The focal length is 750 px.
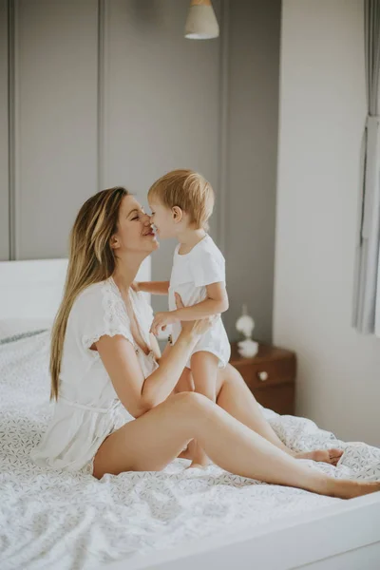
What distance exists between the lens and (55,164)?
3314mm

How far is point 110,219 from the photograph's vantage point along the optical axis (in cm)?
222

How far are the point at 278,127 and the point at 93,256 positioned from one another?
202cm

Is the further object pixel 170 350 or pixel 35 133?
pixel 35 133

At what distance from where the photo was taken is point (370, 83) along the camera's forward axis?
10.7 ft

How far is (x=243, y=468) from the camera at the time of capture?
1912 mm

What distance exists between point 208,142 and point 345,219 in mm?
778

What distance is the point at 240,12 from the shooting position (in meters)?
3.73

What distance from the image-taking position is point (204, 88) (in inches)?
145

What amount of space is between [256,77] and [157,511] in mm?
2616

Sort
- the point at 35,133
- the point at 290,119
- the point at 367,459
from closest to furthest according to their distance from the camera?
the point at 367,459 < the point at 35,133 < the point at 290,119

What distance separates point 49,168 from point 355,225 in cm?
142

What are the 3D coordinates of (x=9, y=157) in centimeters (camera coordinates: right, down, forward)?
(-76, -54, 319)

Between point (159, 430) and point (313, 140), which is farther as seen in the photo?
point (313, 140)

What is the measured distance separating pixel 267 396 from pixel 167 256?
840 millimetres

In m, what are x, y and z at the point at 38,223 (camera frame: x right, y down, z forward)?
(-0.66, -0.27, 3.29)

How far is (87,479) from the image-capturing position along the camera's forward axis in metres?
2.03

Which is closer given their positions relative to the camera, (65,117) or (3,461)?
(3,461)

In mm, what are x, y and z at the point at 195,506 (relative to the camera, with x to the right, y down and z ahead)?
(12, 520, 1769)

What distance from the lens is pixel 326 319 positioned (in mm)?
3705

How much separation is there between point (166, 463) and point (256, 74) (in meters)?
2.38

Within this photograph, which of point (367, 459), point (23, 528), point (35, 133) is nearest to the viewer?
point (23, 528)

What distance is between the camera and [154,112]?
355 cm
